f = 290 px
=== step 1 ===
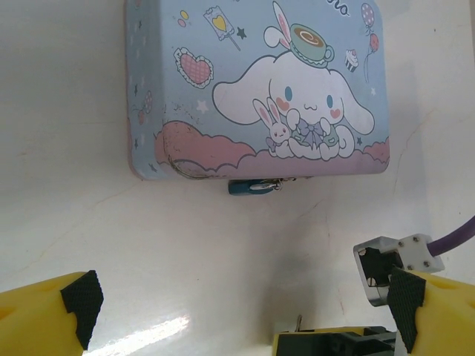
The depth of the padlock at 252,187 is 200mm.
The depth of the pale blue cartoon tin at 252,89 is 149mm.
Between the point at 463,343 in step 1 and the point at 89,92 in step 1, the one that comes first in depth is the point at 463,343 in step 1.
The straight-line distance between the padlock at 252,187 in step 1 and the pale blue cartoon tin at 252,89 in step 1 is 73mm.
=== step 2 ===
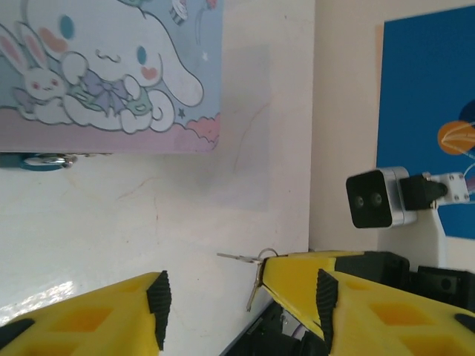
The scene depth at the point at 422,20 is 539mm.
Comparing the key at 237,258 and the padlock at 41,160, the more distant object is the key.
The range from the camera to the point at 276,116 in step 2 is 455mm.
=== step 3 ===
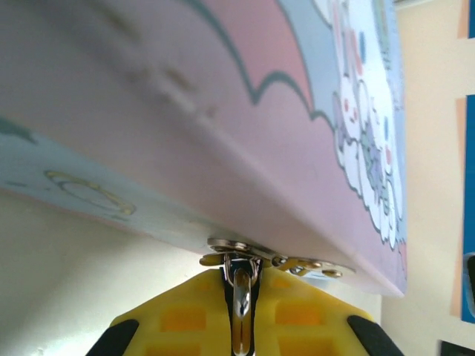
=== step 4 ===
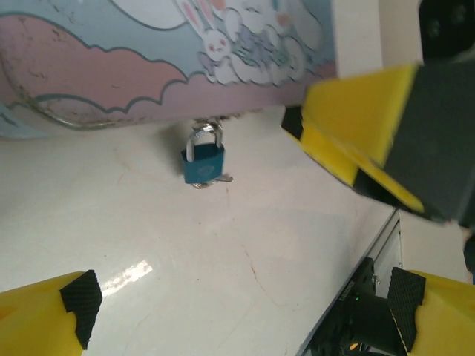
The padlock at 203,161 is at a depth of 169mm.
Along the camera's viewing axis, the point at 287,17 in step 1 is 164mm out.
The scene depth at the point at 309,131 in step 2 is 602mm.
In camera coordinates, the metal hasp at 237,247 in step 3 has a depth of 79mm.
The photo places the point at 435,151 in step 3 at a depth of 563mm.
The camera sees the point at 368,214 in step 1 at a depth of 323mm.
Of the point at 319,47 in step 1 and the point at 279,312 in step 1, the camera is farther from the point at 279,312 in step 1.
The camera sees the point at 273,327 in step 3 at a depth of 59mm.
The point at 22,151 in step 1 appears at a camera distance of 154mm.
